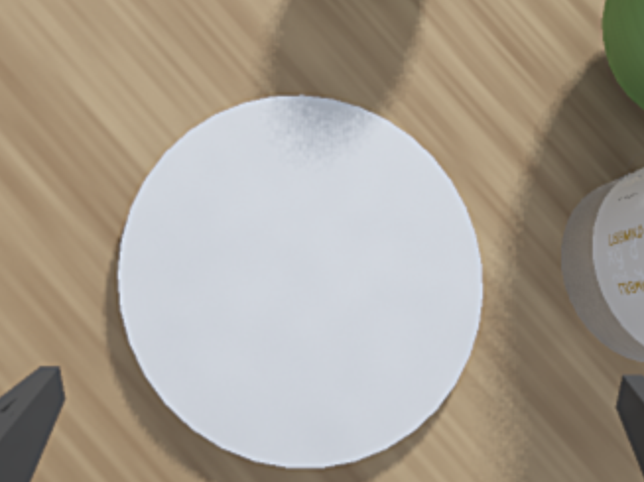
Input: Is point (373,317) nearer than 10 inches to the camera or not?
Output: yep
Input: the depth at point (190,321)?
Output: The camera sees point (190,321) at a depth of 6.5 inches.
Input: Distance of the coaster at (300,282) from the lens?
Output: The coaster at (300,282) is at a depth of 6.8 inches.
